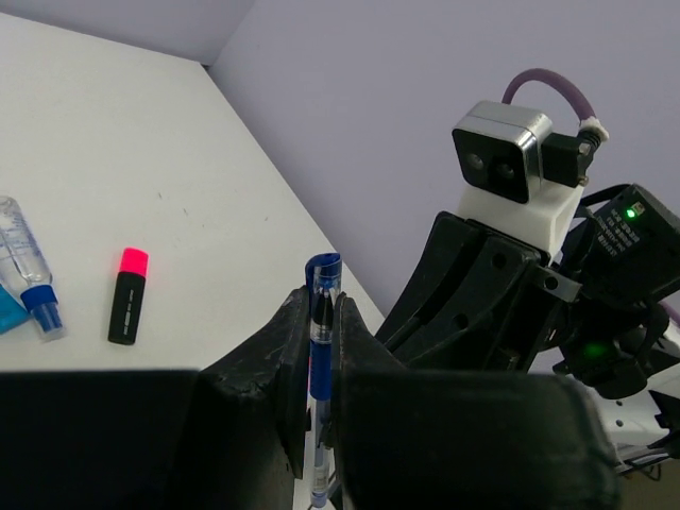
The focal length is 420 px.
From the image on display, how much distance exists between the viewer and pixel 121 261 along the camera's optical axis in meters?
0.428

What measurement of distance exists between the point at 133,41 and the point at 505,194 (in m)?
0.716

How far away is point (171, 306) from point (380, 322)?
15.22 inches

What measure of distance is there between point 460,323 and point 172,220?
1.413 ft

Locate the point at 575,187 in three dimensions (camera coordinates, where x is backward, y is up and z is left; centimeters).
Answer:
(-19.2, 3.3, -10.9)

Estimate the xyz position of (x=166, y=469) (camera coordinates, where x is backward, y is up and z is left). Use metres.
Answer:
(-0.031, -0.016, 0.013)

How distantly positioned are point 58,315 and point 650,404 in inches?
22.86

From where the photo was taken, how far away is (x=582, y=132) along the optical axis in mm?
190

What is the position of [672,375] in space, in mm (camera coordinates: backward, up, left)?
(-318, -90, -256)

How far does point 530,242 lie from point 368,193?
0.566m

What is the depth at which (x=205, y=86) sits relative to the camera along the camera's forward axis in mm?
773

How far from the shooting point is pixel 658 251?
216mm

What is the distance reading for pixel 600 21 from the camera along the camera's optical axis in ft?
1.824

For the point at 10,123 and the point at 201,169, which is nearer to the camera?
the point at 10,123

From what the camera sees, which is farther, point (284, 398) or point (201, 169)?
point (201, 169)

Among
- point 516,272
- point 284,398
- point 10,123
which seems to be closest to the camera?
point 284,398

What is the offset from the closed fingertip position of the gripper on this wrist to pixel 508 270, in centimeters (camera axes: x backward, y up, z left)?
(-3.8, 1.1, -8.2)

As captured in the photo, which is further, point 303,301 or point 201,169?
point 201,169

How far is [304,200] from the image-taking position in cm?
81.9

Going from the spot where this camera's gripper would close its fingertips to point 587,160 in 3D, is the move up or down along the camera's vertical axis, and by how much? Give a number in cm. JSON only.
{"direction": "up", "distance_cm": 6.0}

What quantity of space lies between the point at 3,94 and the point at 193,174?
0.738 feet

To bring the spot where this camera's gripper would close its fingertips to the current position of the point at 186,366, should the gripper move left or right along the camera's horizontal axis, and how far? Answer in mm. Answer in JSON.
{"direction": "left", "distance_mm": 150}

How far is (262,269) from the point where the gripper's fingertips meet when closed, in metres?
0.455

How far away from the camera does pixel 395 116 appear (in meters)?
0.708

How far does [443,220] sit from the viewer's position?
0.707 ft

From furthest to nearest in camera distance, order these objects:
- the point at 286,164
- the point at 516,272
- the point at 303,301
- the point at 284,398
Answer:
the point at 286,164 > the point at 516,272 > the point at 303,301 > the point at 284,398

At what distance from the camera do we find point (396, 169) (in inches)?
28.57
